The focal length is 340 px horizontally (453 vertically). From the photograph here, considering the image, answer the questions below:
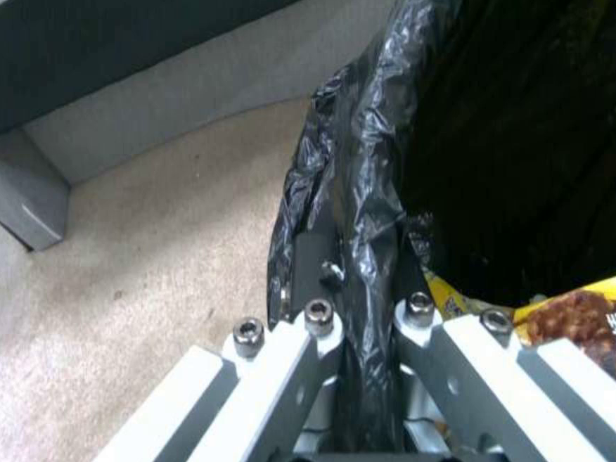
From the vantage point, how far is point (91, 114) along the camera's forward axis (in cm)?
55.6

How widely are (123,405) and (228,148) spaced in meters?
0.350

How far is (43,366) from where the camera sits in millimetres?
455

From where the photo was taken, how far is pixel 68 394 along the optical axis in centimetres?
42.6

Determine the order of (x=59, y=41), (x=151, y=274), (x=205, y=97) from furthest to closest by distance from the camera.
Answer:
(x=205, y=97) > (x=151, y=274) > (x=59, y=41)

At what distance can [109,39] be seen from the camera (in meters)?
0.425

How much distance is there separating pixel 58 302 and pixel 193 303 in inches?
9.05

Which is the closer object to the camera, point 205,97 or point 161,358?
point 161,358

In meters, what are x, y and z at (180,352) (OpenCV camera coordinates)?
(-0.163, 0.116, 0.428)

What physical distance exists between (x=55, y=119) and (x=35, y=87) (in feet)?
0.378

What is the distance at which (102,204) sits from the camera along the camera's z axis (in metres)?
0.597

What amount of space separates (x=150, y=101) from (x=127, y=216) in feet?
0.512

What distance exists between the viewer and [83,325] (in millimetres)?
475

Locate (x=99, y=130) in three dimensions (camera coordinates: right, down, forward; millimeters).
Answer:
(-365, -132, 580)

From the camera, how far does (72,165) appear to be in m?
0.599

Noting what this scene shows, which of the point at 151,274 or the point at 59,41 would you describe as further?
the point at 151,274

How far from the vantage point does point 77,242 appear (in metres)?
0.560

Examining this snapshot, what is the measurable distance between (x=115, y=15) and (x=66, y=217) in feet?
1.048

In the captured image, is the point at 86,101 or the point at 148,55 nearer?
the point at 148,55

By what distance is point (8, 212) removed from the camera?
0.496 meters

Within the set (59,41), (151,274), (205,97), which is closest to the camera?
(59,41)

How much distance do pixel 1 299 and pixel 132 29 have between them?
1.315 ft

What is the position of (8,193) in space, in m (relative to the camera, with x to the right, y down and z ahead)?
(-0.443, -0.041, 0.484)
